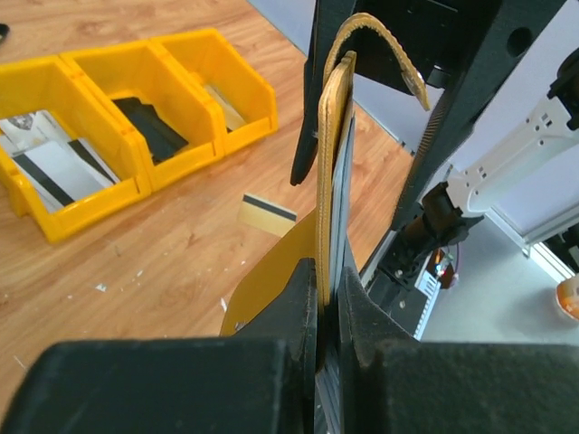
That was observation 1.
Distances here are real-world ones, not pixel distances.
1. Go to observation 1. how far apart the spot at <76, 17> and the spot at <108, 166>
283 mm
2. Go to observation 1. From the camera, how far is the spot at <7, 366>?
373 mm
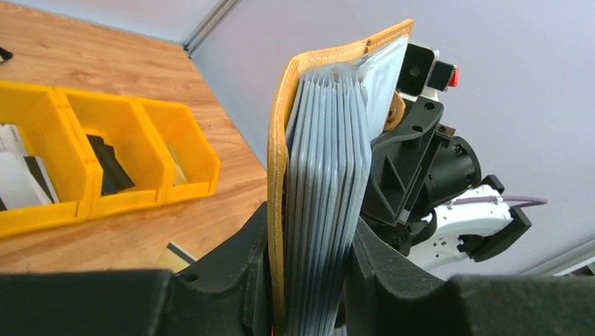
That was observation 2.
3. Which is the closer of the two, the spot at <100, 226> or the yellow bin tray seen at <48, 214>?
the yellow bin tray seen at <48, 214>
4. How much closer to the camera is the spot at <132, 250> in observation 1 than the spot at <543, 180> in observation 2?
275 mm
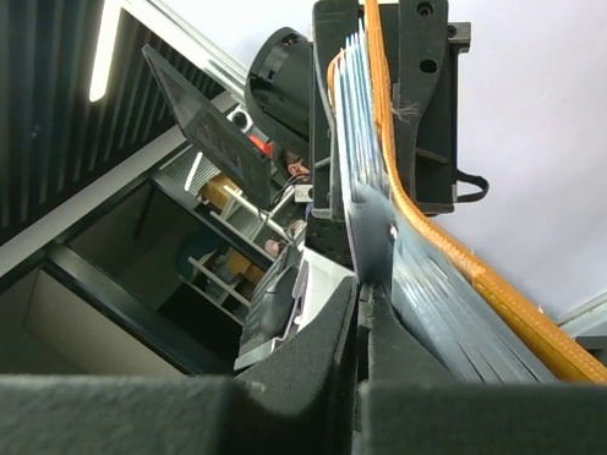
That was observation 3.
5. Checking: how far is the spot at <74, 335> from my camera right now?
4351 mm
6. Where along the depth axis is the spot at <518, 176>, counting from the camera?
664 mm
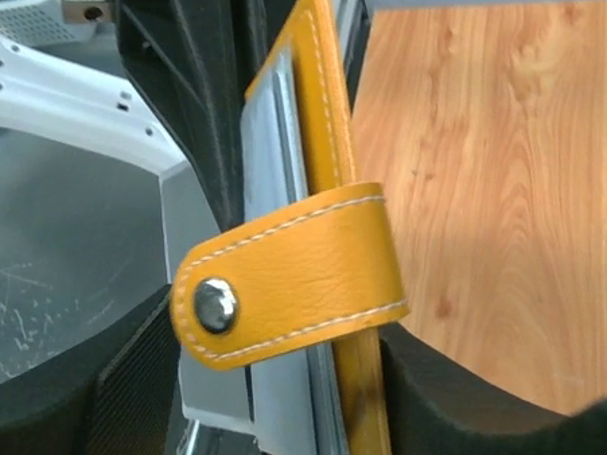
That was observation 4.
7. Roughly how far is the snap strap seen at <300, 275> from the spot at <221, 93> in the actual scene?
80 mm
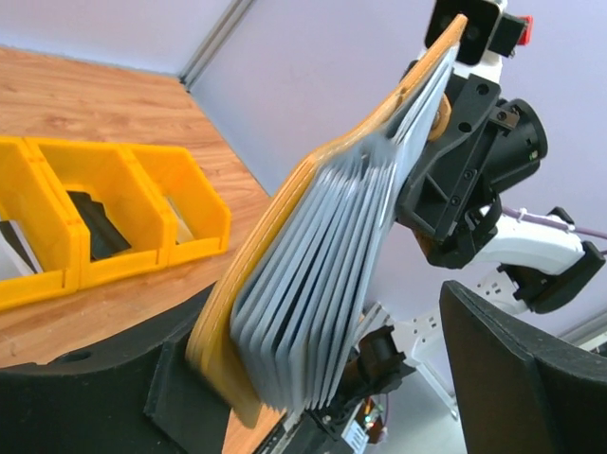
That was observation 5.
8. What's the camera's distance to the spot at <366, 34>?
853 mm
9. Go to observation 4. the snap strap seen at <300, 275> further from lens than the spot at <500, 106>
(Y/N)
N
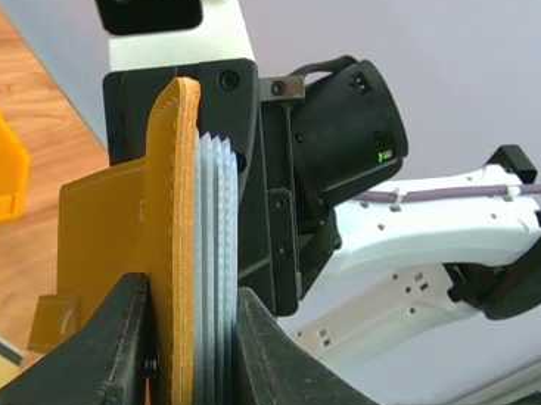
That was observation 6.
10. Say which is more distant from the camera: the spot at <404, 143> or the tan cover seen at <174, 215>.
the spot at <404, 143>
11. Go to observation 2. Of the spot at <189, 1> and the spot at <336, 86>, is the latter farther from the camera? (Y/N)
N
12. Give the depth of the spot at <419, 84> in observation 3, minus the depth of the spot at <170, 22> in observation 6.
-40 mm
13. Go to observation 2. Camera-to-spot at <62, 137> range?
458 mm
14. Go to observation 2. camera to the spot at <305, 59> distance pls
112 mm
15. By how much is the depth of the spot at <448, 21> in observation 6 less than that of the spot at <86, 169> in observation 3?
3401 mm
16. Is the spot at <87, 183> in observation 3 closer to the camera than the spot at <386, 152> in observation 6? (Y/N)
N
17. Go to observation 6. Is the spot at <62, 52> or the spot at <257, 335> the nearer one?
the spot at <257, 335>
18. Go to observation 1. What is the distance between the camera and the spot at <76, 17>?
622 mm
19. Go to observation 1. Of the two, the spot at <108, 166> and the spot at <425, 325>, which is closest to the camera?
the spot at <108, 166>
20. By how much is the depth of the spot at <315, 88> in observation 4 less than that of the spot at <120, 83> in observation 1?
451 mm
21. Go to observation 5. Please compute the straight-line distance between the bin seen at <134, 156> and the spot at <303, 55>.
497 mm
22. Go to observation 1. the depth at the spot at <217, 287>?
492 mm
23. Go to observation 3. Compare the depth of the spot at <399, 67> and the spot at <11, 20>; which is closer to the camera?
the spot at <399, 67>
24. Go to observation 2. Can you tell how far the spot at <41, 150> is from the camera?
479 mm
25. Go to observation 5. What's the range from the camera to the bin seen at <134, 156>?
598 mm
